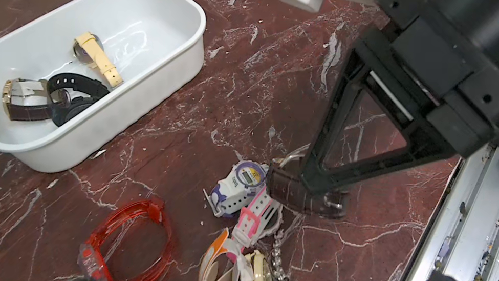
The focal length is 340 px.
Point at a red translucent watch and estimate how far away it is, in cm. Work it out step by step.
Pixel: (150, 209)
Endpoints: (108, 219), (160, 278)
Size in pixels = sqrt((160 - 108)^2 + (278 - 219)^2) = 79 px
Real size: about 6.7 cm
Distance from the camera = focal length * real size / size in pixels = 340 * 6.7 / 79 = 28.8 cm
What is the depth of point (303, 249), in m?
0.30
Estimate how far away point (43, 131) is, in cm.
38.1
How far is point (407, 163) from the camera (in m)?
0.16
